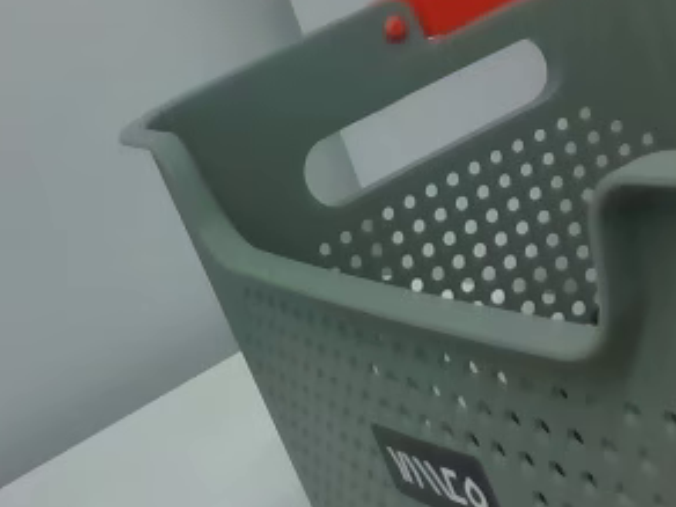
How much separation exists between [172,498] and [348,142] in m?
0.269

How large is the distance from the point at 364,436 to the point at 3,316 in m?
0.463

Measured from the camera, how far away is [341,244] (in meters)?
0.533

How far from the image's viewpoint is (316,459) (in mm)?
451

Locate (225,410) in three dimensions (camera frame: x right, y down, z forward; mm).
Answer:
(-60, 85, 751)

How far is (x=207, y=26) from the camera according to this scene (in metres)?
0.825

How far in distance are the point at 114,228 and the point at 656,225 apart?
62.5 cm

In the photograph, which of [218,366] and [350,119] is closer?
[350,119]

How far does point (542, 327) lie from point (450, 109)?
0.498 m

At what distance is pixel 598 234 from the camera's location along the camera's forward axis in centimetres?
23.8

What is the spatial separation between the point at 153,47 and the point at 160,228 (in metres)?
0.108

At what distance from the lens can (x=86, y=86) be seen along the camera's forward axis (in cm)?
80.4

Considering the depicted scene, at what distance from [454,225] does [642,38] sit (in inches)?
4.04

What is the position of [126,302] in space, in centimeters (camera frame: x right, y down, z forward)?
(-12.8, 2.9, 84.0)

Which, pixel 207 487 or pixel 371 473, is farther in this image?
pixel 207 487

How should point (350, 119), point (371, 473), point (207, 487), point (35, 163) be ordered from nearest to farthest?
point (371, 473), point (350, 119), point (207, 487), point (35, 163)

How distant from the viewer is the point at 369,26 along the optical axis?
524 millimetres

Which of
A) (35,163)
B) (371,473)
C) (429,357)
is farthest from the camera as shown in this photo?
(35,163)

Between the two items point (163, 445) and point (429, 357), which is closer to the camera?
point (429, 357)

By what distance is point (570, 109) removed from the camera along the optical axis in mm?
563

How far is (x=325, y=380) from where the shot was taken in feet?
1.313

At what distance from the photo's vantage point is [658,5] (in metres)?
0.559

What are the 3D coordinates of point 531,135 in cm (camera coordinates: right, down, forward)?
(7.5, -4.6, 56.0)
